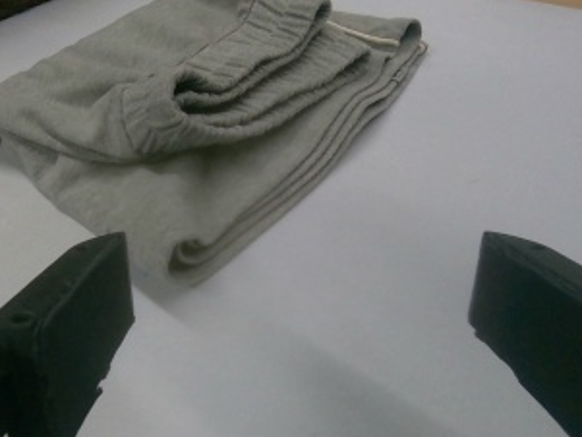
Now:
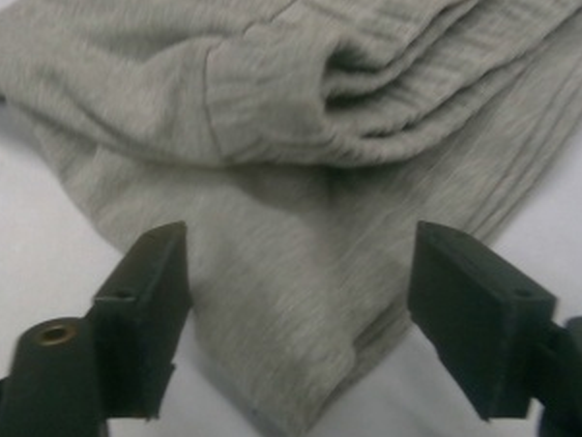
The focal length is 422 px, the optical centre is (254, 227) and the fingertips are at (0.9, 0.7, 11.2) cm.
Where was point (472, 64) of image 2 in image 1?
[285, 89]
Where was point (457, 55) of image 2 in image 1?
[277, 85]
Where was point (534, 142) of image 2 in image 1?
[331, 132]
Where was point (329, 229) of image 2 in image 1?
[202, 188]
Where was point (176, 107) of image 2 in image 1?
[106, 124]
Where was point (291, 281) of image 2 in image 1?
[173, 212]
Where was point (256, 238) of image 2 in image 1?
[155, 194]
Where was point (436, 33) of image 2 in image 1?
[262, 74]
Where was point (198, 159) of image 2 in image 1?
[121, 154]
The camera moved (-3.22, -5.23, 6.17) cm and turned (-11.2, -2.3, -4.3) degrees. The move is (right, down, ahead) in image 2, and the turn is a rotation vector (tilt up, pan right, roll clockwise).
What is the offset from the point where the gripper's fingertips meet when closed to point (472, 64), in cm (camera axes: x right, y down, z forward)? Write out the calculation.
Same point in image 1: (285, 89)
Lens distortion: small
Corrected for the turn = (285, 89) rotated by (11.2, 2.3, 4.3) degrees = (320, -7)
Disparity in x = 320 − 472 = -152 px
Pixels from centre = 320 − 254 = 66 px
Depth = (focal length × move right − pixels from centre × move ahead) / disparity = (422 × (-3.22) − 66 × 6.17) / (-152) = (-1358.84 − 407.22) / (-152) = -1766.06 / (-152) = 11.6 cm
Right of the camera = (x − centre x) × depth / focal length = (472 − 254) × 11.6 / 422 = 6.0 cm
Down from the camera = (y − centre y) × depth / focal length = (64 − 227) × 11.6 / 422 = -4.5 cm
From the fingertips = (right, down, depth) − fingertips = (6.0, -4.5, 11.6) − (0.9, 0.7, 11.2) = (5.1, -5.2, 0.4) cm
Is that point where the fingertips would close? no
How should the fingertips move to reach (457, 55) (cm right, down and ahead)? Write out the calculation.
Same point in image 1: (277, 85)
Lens distortion: small
Corrected for the turn = (277, 85) rotated by (11.2, 2.3, 4.3) degrees = (312, -12)
Disparity in x = 312 − 457 = -145 px
Pixels from centre = 312 − 254 = 58 px
Depth = (focal length × move right − pixels from centre × move ahead) / disparity = (422 × (-3.22) − 58 × 6.17) / (-145) = (-1358.84 − 357.86) / (-145) = -1716.7 / (-145) = 11.8 cm
Right of the camera = (x − centre x) × depth / focal length = (457 − 254) × 11.8 / 422 = 5.7 cm
Down from the camera = (y − centre y) × depth / focal length = (55 − 227) × 11.8 / 422 = -4.8 cm
From the fingertips = (right, down, depth) − fingertips = (5.7, -4.8, 11.8) − (0.9, 0.7, 11.2) = (4.8, -5.5, 0.6) cm
Is that point where the fingertips would close? no
